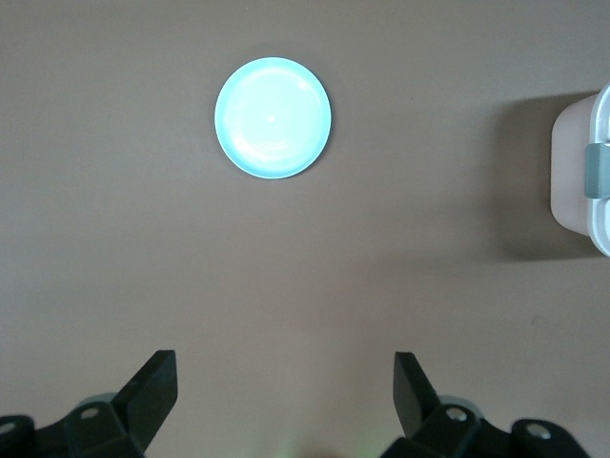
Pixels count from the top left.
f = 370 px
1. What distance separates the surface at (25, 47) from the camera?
I'd say 24.1 in.
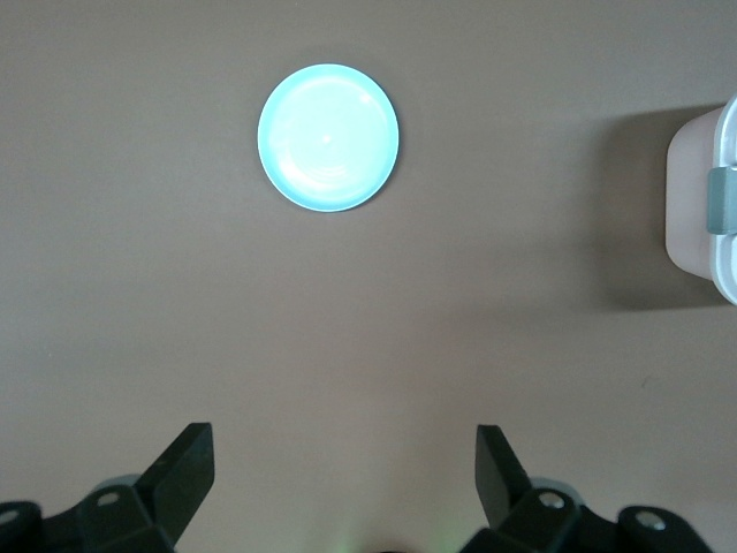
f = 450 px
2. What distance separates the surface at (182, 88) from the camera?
I'd say 23.6 in.
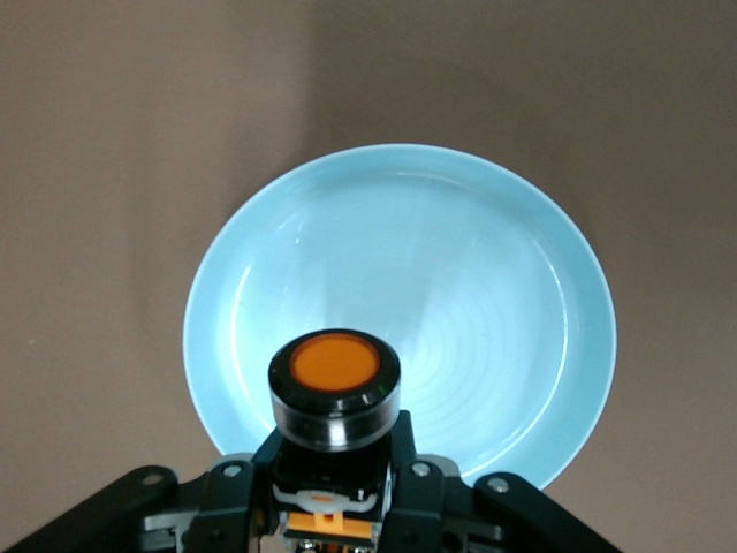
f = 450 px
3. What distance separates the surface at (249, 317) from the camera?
I'd say 7.9 in.
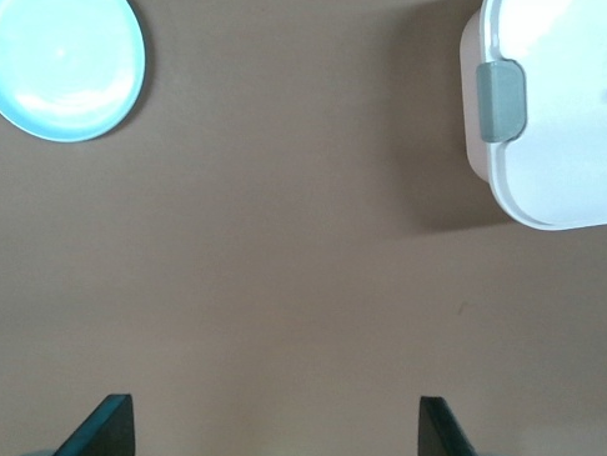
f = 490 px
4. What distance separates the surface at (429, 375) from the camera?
I'd say 24.7 in.
